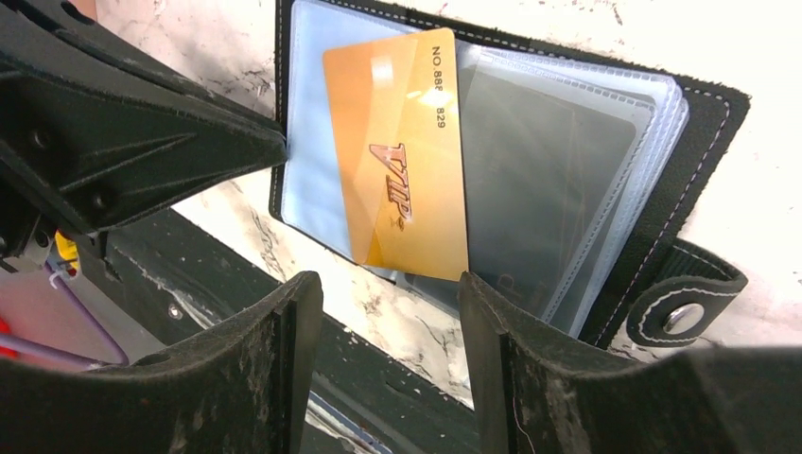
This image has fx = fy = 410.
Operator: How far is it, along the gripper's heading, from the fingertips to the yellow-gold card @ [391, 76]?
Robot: In the gripper's forward direction, the gap from the tips to the yellow-gold card @ [391, 76] measures 4.7 centimetres.
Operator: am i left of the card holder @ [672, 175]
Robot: Yes
